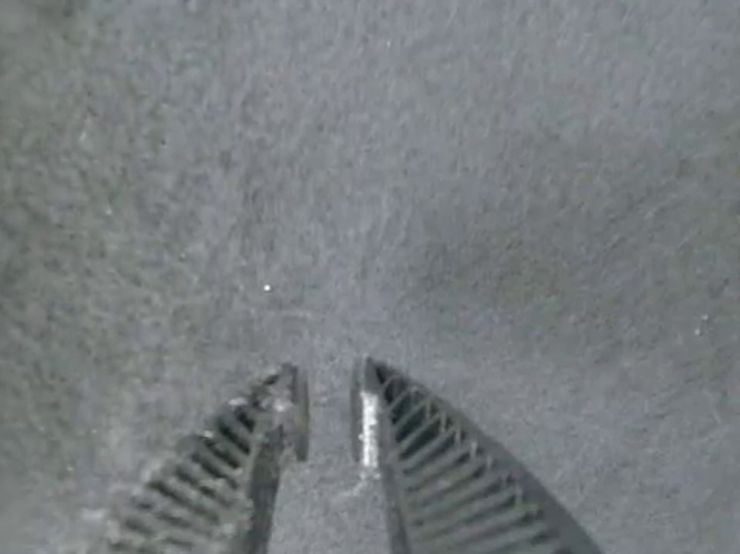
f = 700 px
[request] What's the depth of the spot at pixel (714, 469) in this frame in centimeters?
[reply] 16.4 centimeters
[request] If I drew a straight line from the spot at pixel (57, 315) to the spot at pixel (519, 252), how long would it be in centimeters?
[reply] 9.9 centimeters
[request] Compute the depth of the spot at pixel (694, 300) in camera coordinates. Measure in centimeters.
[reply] 15.0 centimeters
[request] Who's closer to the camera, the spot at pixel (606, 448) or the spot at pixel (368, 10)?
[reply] the spot at pixel (368, 10)
